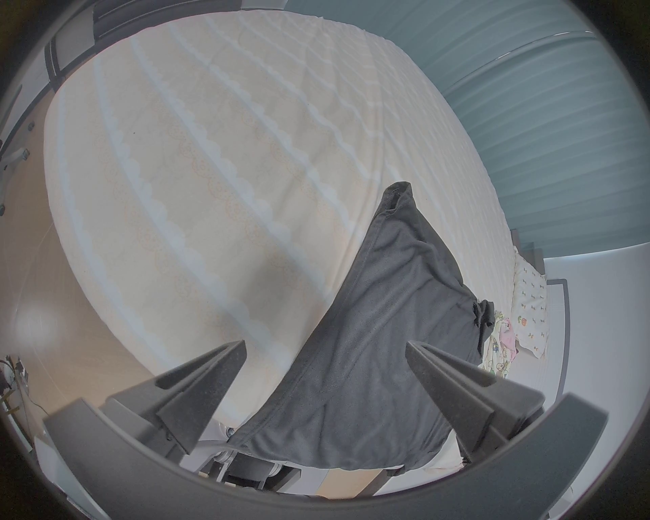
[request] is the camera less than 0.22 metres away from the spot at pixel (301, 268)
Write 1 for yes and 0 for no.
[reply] 1
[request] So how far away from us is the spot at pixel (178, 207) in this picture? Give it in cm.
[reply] 12.5 centimetres.
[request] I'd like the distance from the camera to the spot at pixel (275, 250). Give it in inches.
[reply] 6.4 inches.
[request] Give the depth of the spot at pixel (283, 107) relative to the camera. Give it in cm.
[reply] 18.2 centimetres.
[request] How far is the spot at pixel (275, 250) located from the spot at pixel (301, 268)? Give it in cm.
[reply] 3.1 centimetres.
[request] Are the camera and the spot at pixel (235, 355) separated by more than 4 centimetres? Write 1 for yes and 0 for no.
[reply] 1
